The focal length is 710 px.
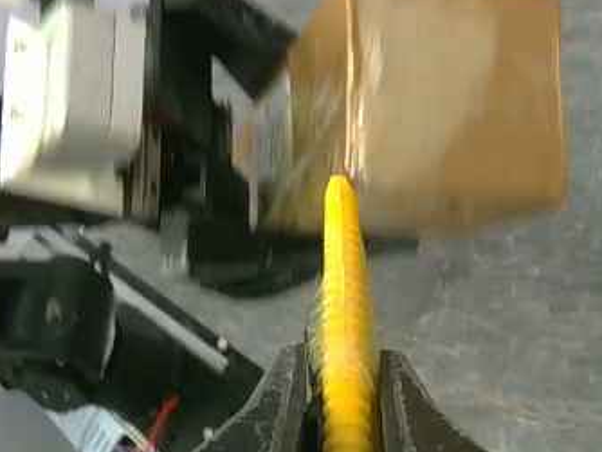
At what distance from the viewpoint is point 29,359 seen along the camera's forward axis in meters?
0.431

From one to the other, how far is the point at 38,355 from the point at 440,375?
24.1cm

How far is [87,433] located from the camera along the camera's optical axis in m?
0.576

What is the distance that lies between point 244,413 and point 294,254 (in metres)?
0.171

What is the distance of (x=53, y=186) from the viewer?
22.0 centimetres

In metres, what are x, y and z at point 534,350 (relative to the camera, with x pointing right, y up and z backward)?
(0.130, -0.069, -0.380)

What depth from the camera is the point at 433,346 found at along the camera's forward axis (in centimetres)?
42.0

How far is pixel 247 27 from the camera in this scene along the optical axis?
285 mm

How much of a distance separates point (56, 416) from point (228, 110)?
0.405 metres

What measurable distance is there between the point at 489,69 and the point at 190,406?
36.7 cm

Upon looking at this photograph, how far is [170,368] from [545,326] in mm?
271

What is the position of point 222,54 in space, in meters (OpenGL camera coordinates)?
(-0.031, 0.069, -0.292)

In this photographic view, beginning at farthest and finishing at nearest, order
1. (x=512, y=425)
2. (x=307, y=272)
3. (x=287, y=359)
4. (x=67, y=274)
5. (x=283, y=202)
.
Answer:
(x=67, y=274), (x=512, y=425), (x=307, y=272), (x=283, y=202), (x=287, y=359)

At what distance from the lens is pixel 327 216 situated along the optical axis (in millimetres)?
161

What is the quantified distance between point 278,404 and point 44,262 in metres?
0.379

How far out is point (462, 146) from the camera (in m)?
0.205

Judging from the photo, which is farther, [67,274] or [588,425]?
[67,274]

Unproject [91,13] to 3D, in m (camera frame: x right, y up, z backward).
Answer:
(-0.058, 0.059, -0.205)

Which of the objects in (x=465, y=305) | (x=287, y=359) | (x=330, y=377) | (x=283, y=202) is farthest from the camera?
(x=465, y=305)

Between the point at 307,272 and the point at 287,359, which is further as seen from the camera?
the point at 307,272

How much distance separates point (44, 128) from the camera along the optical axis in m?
0.199

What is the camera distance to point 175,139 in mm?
276
